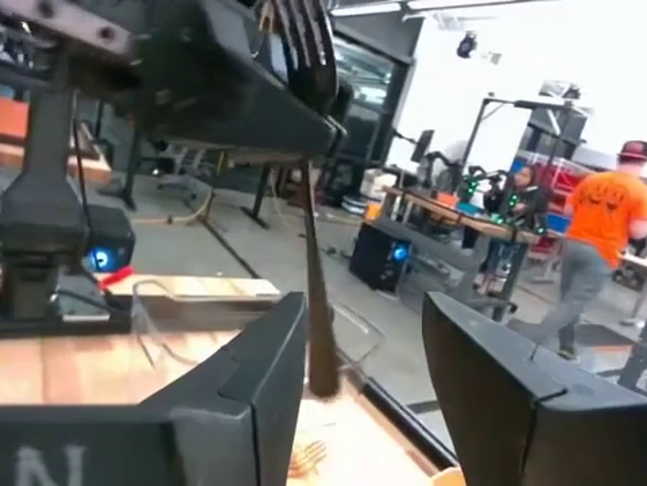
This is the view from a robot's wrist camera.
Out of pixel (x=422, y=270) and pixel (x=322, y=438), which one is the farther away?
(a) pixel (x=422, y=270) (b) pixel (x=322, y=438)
(a)
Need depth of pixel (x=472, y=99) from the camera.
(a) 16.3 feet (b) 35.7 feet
(a)
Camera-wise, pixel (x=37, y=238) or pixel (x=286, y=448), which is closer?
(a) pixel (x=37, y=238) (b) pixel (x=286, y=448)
(b)
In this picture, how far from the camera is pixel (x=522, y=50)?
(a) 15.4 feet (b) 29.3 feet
(a)
